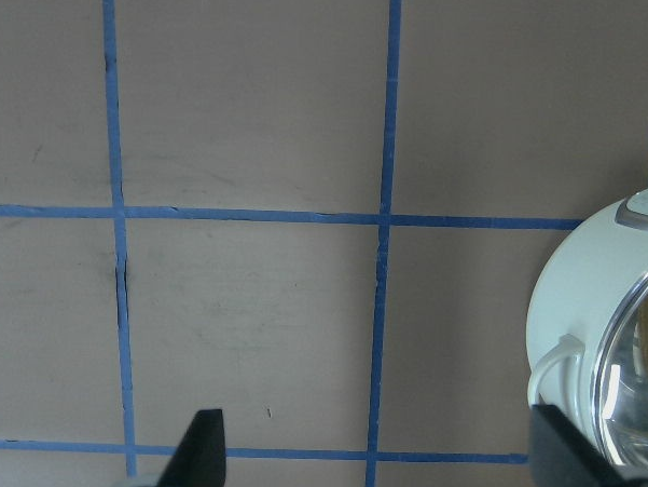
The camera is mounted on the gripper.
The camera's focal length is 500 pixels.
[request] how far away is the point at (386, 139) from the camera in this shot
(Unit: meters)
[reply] about 0.44 m
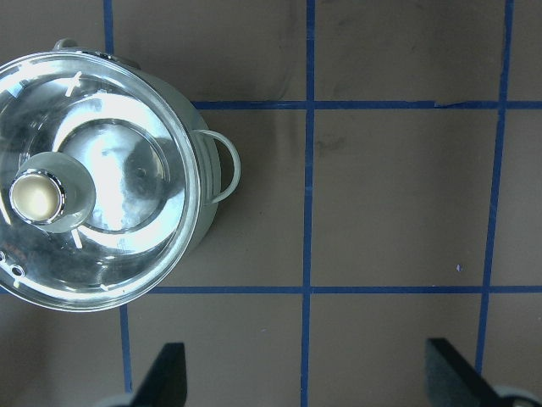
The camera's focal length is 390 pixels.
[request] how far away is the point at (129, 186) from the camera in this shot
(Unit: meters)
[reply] about 0.41 m
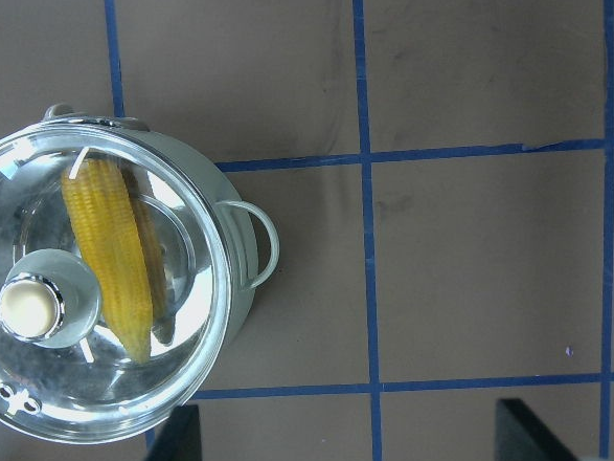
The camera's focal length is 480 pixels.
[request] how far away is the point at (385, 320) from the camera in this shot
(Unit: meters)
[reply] about 0.50 m
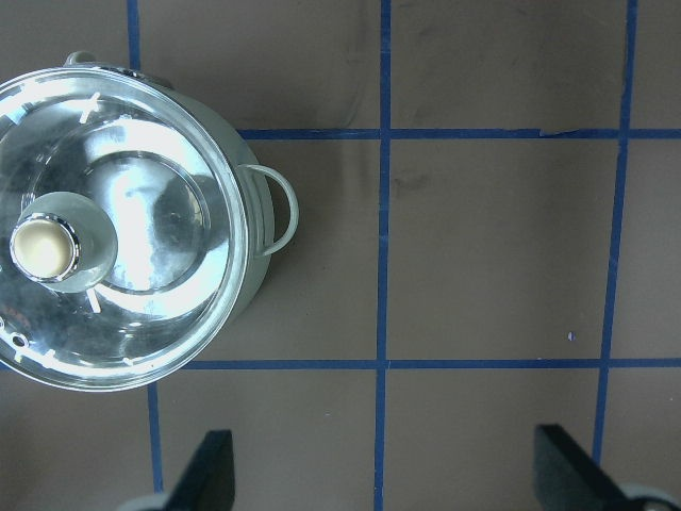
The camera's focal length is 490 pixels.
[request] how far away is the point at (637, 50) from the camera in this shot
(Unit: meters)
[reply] about 0.47 m
